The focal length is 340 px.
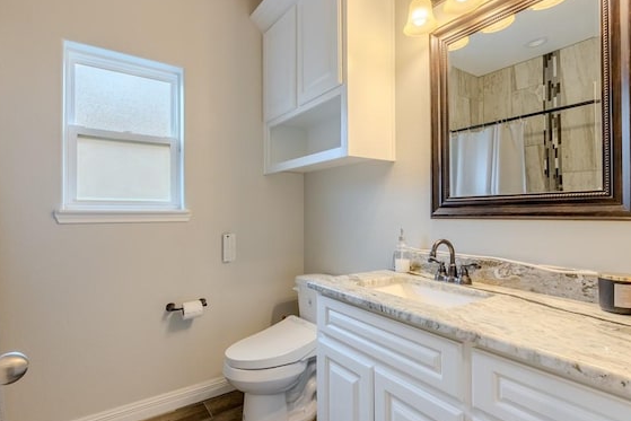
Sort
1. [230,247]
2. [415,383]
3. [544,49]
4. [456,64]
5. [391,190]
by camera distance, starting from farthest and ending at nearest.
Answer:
[230,247] → [391,190] → [456,64] → [544,49] → [415,383]

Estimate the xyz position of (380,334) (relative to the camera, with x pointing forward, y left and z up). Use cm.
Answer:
(114, -22, -41)

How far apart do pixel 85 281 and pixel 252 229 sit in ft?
3.12

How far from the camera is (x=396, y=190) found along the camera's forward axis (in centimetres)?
178

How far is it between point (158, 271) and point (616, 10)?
227cm

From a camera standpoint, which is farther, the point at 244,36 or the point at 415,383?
the point at 244,36

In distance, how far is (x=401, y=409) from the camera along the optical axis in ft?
3.51

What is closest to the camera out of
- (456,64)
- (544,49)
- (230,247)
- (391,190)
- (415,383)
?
(415,383)

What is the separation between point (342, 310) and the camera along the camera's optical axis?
4.29 ft

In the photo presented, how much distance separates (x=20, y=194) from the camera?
1.64 m

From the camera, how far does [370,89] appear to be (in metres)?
1.71

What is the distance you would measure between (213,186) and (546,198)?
5.72ft

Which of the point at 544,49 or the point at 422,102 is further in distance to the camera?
the point at 422,102

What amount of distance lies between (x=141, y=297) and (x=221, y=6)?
72.4 inches

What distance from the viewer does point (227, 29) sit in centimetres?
221

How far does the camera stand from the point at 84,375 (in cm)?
180

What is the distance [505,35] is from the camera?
4.41 ft

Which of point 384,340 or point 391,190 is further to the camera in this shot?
point 391,190

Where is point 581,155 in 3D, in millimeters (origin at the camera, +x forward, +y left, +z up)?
(1128, -888, 184)

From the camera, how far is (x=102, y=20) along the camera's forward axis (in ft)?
6.05

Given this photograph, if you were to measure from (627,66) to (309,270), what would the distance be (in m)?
1.94

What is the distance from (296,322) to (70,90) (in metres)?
1.77

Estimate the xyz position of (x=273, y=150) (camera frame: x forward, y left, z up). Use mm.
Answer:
(2364, 284, 411)
